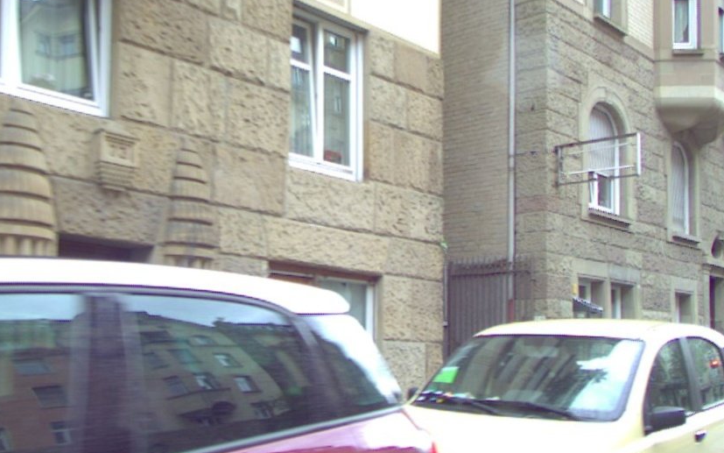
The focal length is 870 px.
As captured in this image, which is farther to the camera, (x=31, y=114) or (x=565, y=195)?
(x=565, y=195)

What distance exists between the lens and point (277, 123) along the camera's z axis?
31.1 feet

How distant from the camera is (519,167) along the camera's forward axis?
48.5 feet

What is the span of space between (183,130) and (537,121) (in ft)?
25.1

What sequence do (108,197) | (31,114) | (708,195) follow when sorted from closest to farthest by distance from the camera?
(31,114), (108,197), (708,195)

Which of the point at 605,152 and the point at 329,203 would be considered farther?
the point at 605,152

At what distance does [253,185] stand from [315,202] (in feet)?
3.20

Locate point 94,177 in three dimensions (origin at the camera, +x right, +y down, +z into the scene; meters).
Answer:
(-2.34, -0.43, 7.42)

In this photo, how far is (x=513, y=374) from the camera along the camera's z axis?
6748mm

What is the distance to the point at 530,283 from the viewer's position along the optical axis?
14355mm

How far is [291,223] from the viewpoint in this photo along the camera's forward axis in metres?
9.48

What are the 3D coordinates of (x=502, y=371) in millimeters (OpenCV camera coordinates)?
(995, 1031, 6718)

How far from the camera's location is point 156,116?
806 centimetres

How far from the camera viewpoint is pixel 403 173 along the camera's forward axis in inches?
442

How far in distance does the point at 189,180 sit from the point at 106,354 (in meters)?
6.25

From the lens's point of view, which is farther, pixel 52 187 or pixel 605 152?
pixel 605 152

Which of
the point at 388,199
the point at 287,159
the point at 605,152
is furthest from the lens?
the point at 605,152

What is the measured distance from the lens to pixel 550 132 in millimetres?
14581

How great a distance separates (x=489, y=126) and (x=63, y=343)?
534 inches

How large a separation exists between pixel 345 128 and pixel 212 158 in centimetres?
297

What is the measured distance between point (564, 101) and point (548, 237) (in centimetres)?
208

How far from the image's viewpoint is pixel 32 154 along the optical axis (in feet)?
22.3

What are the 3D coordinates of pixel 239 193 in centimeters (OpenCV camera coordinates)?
(-126, -34, 891)
